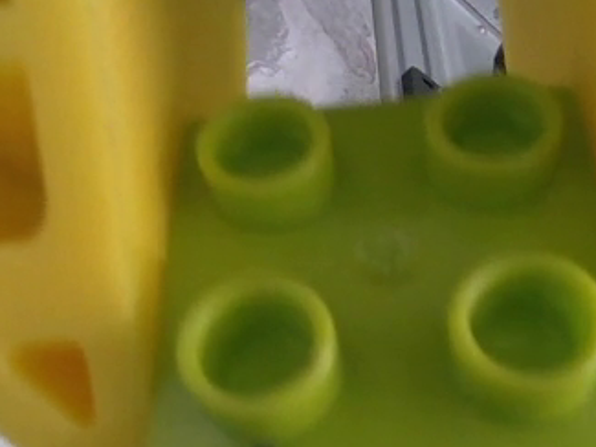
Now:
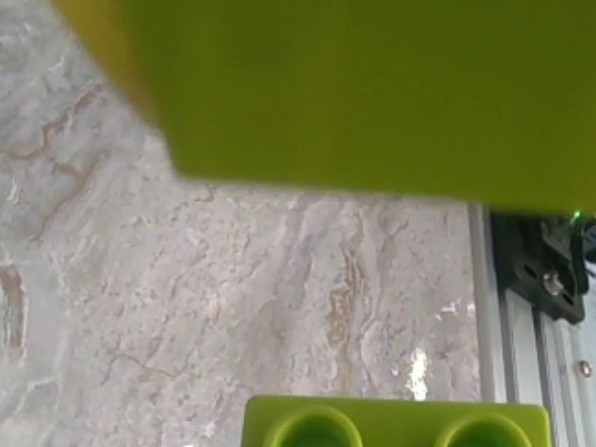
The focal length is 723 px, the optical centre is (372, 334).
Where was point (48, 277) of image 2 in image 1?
out of view
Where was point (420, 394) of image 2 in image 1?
hidden
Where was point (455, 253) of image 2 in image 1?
hidden
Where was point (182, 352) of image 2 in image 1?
hidden
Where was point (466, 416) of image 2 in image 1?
moved
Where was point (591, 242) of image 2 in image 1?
hidden
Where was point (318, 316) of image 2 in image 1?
hidden
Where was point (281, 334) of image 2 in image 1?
hidden
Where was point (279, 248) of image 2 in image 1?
hidden
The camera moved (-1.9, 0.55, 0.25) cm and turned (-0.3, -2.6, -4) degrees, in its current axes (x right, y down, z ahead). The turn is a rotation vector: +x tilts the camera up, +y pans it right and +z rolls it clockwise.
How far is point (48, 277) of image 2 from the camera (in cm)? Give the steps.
Match in image 1: out of view, so can't triangulate
Depth by eye ≈ 20.1 cm
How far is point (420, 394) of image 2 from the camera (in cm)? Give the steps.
Match in image 1: hidden, so can't triangulate
Depth by eye ≈ 29.5 cm
